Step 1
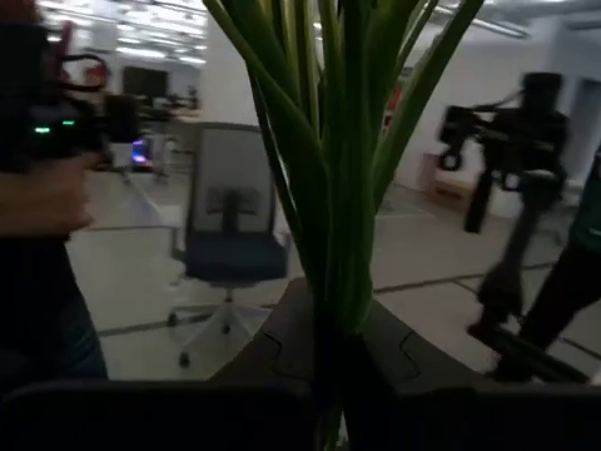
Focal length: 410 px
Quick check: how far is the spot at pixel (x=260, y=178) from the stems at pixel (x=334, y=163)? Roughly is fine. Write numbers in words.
seven feet

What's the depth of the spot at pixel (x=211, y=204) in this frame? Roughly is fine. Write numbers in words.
seven feet

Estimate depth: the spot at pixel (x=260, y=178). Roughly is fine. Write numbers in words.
seven feet

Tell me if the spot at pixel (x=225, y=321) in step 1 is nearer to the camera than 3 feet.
nope

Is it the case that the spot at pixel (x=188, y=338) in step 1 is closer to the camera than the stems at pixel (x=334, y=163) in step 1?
nope

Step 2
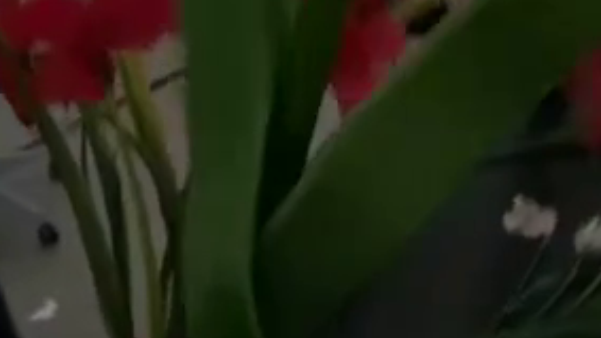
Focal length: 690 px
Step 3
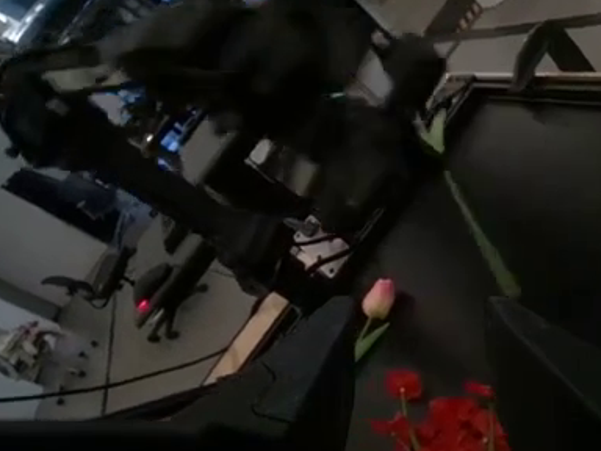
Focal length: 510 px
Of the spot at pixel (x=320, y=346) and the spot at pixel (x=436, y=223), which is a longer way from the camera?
the spot at pixel (x=436, y=223)

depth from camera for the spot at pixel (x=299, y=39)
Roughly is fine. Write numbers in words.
one foot

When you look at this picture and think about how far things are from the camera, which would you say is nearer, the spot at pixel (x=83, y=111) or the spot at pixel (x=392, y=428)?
the spot at pixel (x=392, y=428)

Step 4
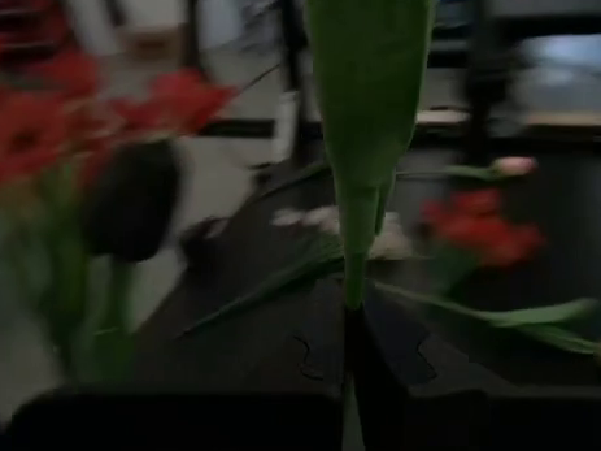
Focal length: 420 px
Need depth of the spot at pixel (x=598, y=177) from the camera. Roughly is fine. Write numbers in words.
two feet

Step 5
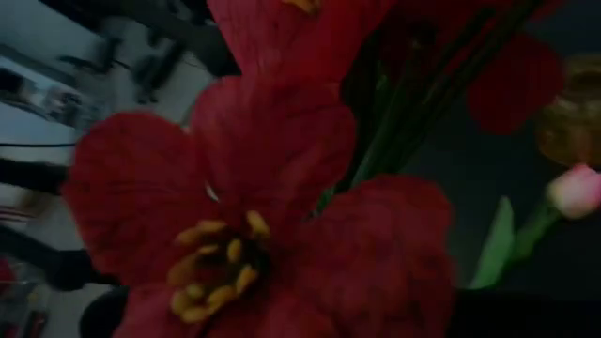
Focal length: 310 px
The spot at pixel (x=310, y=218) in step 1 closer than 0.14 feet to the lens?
nope

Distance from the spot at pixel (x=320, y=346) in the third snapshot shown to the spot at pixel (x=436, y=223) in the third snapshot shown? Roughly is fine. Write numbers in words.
two feet

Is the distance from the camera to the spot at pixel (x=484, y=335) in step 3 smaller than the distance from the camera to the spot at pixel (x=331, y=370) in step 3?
nope

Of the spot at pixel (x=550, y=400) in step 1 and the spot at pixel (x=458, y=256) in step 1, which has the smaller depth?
the spot at pixel (x=550, y=400) in step 1

